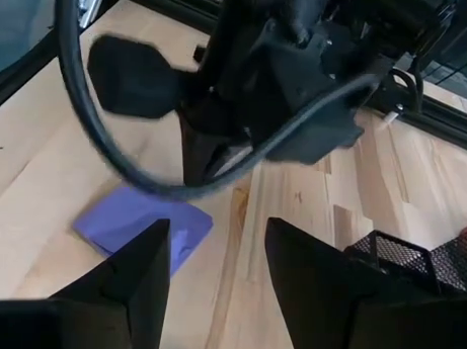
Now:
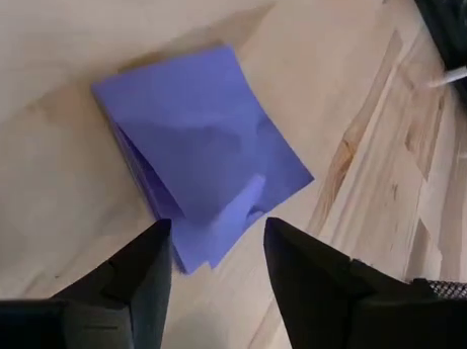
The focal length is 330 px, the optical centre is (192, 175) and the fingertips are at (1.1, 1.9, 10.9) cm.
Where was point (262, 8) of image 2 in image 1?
[137, 153]
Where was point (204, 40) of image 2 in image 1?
[117, 181]
